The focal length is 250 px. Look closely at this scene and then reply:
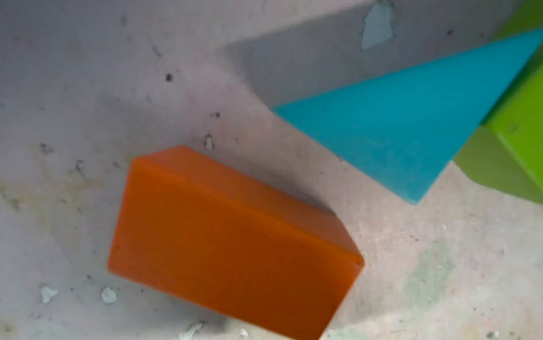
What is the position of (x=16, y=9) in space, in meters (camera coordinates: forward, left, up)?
(0.078, 0.066, 0.039)

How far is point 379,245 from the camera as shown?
3.43 inches

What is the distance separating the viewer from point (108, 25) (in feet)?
0.253

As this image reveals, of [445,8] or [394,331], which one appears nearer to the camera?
[445,8]

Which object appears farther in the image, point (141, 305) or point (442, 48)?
point (141, 305)

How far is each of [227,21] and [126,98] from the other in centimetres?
3.6

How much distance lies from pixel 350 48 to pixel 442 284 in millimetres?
86

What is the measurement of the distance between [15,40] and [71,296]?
7.9 cm

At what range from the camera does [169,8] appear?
0.075 metres

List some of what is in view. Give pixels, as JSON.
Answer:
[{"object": "orange brick", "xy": [232, 240]}, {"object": "teal triangle", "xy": [396, 122]}]

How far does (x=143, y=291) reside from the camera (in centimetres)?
9.5

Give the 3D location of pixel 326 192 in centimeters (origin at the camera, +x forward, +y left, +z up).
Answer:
(8.4, -1.9, -0.7)

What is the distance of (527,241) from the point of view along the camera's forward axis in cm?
8.5

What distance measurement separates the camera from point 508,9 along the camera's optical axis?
7.1 cm

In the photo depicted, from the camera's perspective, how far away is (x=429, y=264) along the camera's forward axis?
0.088 meters

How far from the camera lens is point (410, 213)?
0.276ft
